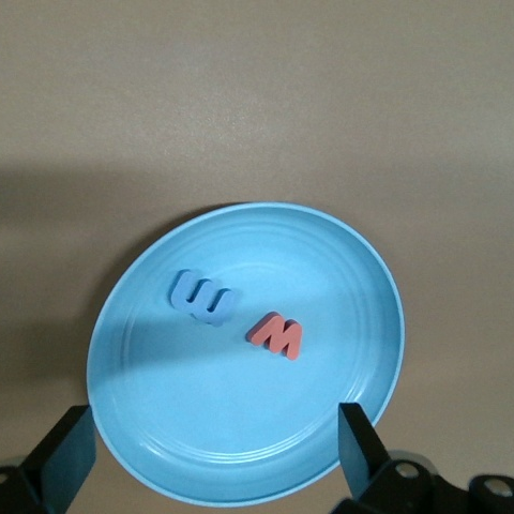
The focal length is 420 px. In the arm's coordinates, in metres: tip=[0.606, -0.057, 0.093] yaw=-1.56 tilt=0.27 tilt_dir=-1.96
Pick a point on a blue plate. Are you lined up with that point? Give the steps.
Blue plate: pixel (218, 422)
Where the gripper would land: (187, 325)
Offset right in the image ≈ 0.017 m
Offset up in the image ≈ -0.070 m
Image right, in the arm's axes = (cos(yaw), sin(yaw)) = (cos(-1.56), sin(-1.56)) = (0.011, -1.000)
Image up, in the arm's axes = (-sin(yaw), cos(yaw)) = (1.000, 0.011)
Move = offset right · image right + offset up · image up = 0.017 · (0.011, -1.000) + (-0.070) · (1.000, 0.011) = (-0.070, -0.018) m
Goal = tip + move = (0.606, -0.057) + (-0.070, -0.018) = (0.536, -0.075) m
Distance to move = √((-0.070)² + (-0.018)²) = 0.072 m
Lined up (within 0.02 m)? 0.072 ≥ 0.02, so no
